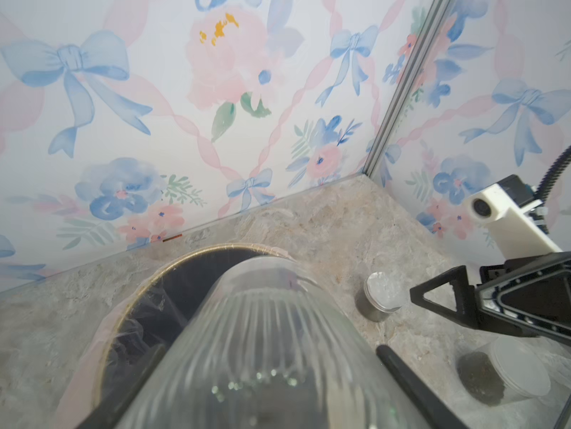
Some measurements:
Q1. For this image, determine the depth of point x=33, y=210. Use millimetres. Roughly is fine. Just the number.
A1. 420

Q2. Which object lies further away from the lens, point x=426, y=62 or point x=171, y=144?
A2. point x=426, y=62

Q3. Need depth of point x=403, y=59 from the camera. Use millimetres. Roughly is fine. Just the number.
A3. 703

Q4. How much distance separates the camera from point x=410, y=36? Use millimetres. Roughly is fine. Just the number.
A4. 662

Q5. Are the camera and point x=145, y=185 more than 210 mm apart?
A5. yep

